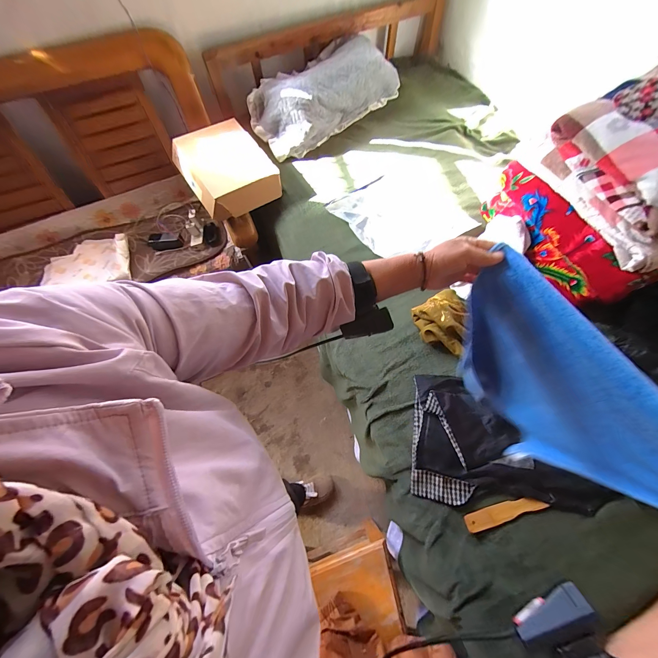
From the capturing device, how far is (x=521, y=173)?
771 millimetres

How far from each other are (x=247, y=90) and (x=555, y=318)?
1482mm

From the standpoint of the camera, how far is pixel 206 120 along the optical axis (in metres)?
1.264

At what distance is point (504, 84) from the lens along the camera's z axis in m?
1.085

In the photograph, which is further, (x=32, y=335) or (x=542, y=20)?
(x=542, y=20)

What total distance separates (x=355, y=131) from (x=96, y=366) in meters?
1.313

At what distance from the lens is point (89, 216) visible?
1.209 metres

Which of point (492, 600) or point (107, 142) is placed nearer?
point (492, 600)

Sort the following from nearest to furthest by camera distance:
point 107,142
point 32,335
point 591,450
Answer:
point 32,335
point 591,450
point 107,142

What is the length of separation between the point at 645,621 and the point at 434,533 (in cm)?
48.9

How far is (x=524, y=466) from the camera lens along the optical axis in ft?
2.166

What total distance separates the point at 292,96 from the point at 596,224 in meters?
1.001

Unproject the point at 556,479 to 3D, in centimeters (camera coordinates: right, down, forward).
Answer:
(51.5, 34.0, 65.1)

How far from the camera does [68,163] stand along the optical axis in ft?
3.711

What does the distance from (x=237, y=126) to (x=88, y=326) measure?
1229mm

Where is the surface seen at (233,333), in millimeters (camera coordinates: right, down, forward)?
(-94, 4, 283)

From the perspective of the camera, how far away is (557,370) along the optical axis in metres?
0.401

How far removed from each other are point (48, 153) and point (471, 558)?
1.864m

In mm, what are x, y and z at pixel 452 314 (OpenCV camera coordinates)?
(333, -38, 775)

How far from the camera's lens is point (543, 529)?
628 mm

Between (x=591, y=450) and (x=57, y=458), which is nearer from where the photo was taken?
(x=57, y=458)

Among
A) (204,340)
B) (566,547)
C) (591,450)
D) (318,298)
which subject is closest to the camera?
(204,340)

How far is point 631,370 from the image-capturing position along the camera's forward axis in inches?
11.88
